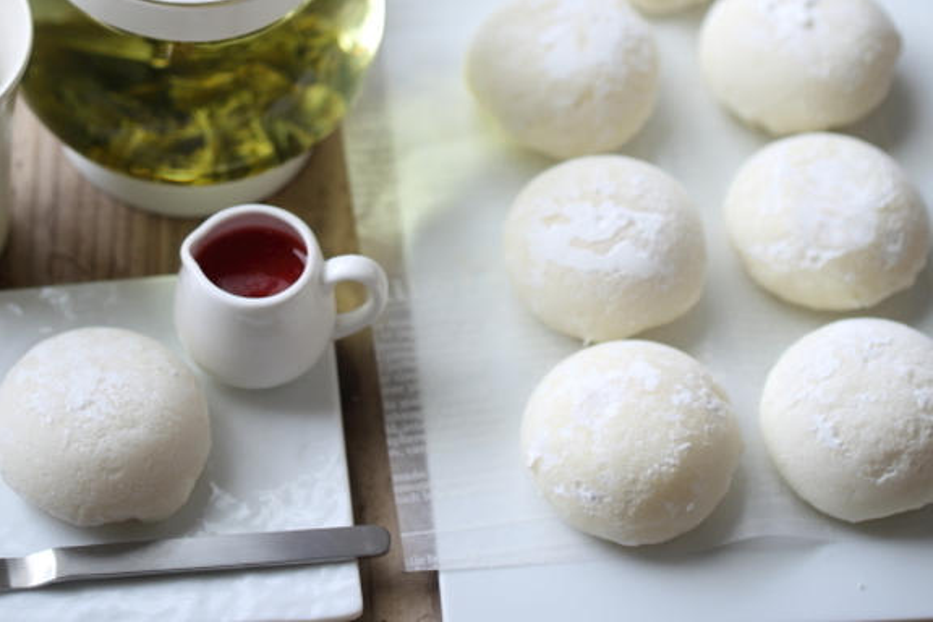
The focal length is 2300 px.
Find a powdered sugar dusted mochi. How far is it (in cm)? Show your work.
Pixel: (630, 441)
Edge pixels: (524, 415), (734, 467)
Size in the image = √((734 - 524)² + (467 - 415)²) = 216 px
Physical size ≈ 6.3 cm
Distance = focal length × physical size / size in the image = 2300 × 6.3 / 216 = 67.1 cm
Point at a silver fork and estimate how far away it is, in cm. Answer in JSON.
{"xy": [159, 558], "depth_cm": 66.1}
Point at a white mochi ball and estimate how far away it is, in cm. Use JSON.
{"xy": [101, 428], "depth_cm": 65.3}
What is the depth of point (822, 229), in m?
0.712
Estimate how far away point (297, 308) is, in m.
0.665
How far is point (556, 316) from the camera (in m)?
0.707
